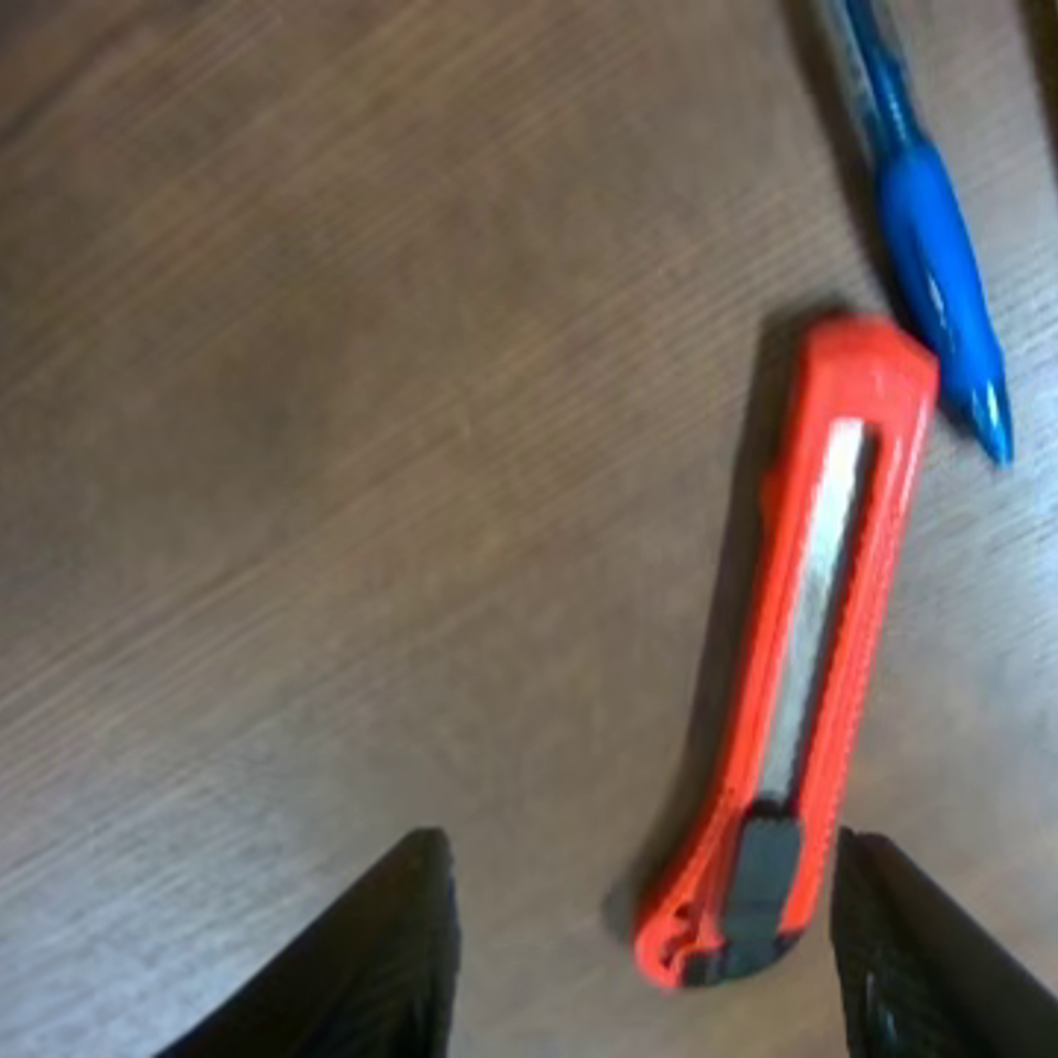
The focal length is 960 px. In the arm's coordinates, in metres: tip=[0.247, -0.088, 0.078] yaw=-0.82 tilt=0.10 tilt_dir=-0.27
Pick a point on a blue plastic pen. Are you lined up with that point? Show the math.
Blue plastic pen: at (924, 224)
Where the gripper would land: (611, 539)
Error right in the picture ≈ 0.049 m
Error up in the picture ≈ 0.057 m
Picture right, in the arm's axes = (cos(yaw), sin(yaw)) = (cos(-0.82), sin(-0.82)) = (0.682, -0.731)
Picture up, in the arm's axes = (-sin(yaw), cos(yaw)) = (0.731, 0.682)
Move = error right × picture right + error up × picture up = 0.049 × (0.682, -0.731) + 0.057 × (0.731, 0.682) = (0.075, 0.003) m
New position = tip + move = (0.247, -0.088) + (0.075, 0.003) = (0.322, -0.085) m
Distance to move = √(0.075² + 0.003²) = 0.075 m
Lined up (within 0.02 m)? 0.075 ≥ 0.02, so no
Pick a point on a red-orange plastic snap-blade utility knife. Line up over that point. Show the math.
Red-orange plastic snap-blade utility knife: at (727, 909)
Where the gripper would land: (611, 539)
Error right in the picture ≈ 0.023 m
Error up in the picture ≈ -0.080 m
Picture right, in the arm's axes = (cos(yaw), sin(yaw)) = (cos(-0.82), sin(-0.82)) = (0.682, -0.731)
Picture up, in the arm's axes = (-sin(yaw), cos(yaw)) = (0.731, 0.682)
Move = error right × picture right + error up × picture up = 0.023 × (0.682, -0.731) + (-0.080) × (0.731, 0.682) = (-0.043, -0.071) m
New position = tip + move = (0.247, -0.088) + (-0.043, -0.071) = (0.204, -0.159) m
Distance to move = √((-0.043)² + (-0.071)²) = 0.083 m
Lined up before the move (within 0.02 m)? 0.083 ≥ 0.02, so no
